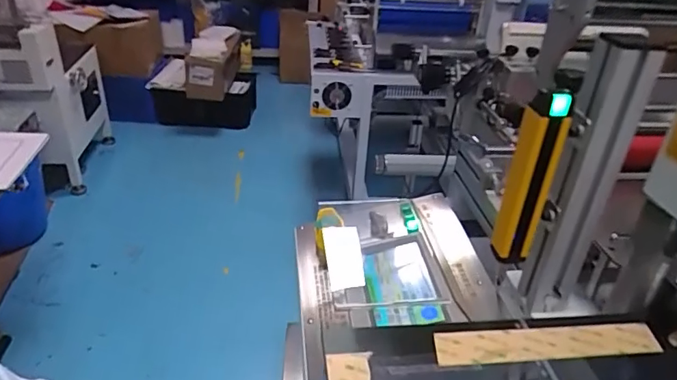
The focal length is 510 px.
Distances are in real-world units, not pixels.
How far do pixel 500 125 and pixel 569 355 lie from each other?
41.9cm

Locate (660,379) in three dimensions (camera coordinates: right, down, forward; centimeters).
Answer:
(30.0, 17.7, 47.2)

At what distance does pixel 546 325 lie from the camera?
440 mm

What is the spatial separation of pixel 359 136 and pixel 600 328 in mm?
1845

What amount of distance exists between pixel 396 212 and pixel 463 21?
166.2 centimetres

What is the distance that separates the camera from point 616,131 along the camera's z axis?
45.7cm

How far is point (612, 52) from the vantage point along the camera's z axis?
1.425 ft

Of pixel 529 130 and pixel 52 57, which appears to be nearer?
pixel 529 130

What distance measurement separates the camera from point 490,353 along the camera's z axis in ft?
1.340

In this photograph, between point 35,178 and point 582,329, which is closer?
point 582,329

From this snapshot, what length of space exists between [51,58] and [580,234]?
87.18 inches

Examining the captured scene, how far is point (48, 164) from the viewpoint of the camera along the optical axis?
226.0 cm

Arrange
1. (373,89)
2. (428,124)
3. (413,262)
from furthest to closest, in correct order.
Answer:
(428,124)
(373,89)
(413,262)

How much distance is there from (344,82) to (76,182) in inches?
53.75

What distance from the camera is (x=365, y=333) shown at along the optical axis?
43.1cm

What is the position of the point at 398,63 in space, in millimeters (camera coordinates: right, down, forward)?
(280, -590, 2370)

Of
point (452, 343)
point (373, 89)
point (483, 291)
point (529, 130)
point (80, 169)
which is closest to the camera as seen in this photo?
point (452, 343)

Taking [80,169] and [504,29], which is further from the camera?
[80,169]

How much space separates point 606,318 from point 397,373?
0.205m

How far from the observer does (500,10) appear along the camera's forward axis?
197.8 centimetres

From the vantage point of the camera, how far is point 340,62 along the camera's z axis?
6.864 ft

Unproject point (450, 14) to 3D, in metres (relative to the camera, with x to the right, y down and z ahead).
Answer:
(0.478, -0.750, 2.168)

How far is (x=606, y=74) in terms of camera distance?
17.11 inches
